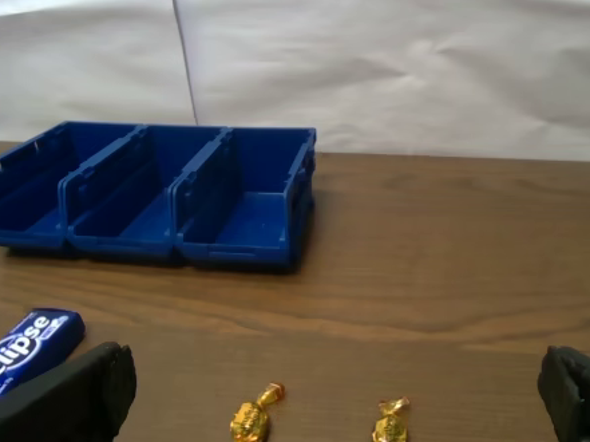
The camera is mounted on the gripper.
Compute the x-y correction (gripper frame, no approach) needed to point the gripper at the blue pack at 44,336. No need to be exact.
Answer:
20 cm left; 14 cm down
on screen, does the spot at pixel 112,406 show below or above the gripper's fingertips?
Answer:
below
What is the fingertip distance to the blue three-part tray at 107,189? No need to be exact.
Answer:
39 cm
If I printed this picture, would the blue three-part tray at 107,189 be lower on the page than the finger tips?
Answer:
no
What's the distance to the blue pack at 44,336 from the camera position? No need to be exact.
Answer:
29 cm
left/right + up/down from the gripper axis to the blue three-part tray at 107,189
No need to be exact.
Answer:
23 cm left; 10 cm down
